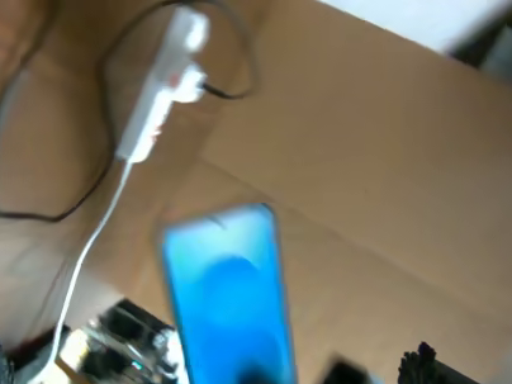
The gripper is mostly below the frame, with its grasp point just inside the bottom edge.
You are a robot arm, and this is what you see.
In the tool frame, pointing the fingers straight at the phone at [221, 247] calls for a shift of 0.009m to the right and 0.045m down.
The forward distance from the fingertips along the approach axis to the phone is 0.144m.
